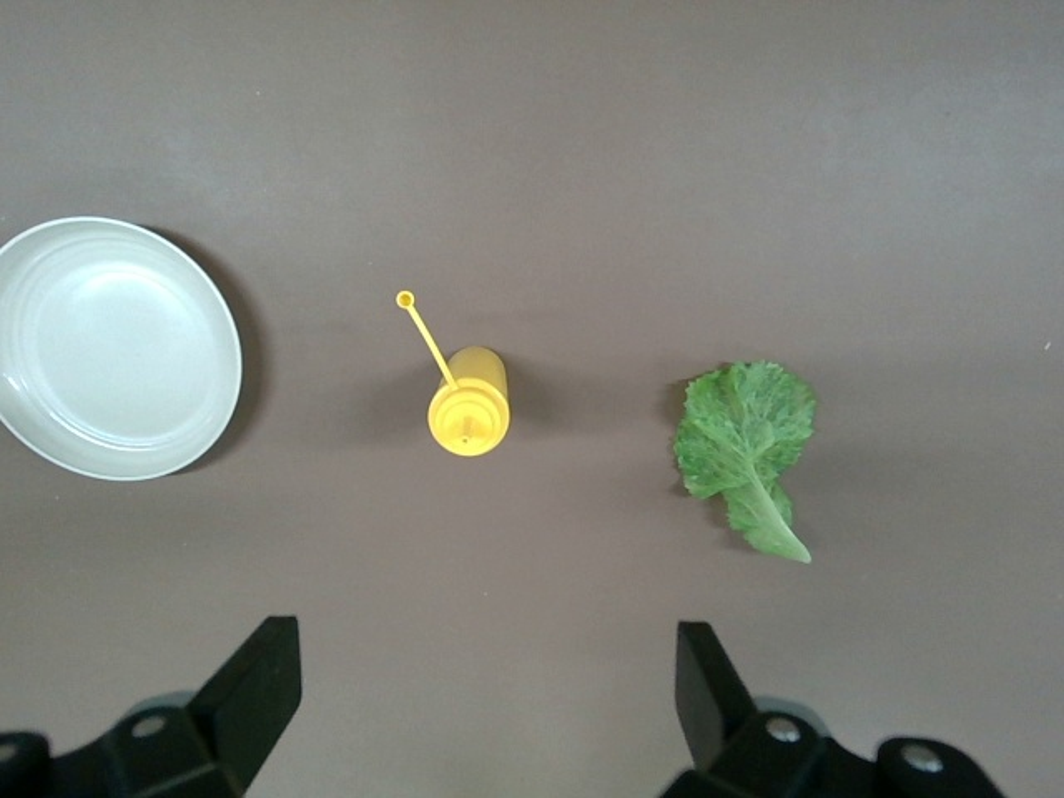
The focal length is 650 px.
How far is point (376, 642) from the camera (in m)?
0.569
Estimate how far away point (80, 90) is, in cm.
46.2
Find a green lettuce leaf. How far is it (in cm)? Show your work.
Location: (743, 431)
Endpoints: (741, 530), (746, 363)
Apparent size = sqrt((746 - 741)^2 + (530 - 363)^2) = 167 px
True size ≈ 13.8 cm
Depth = focal length * true size / apparent size = 650 * 13.8 / 167 = 53.7 cm
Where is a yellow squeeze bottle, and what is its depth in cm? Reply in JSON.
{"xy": [471, 403], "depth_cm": 36.7}
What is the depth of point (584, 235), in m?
0.494
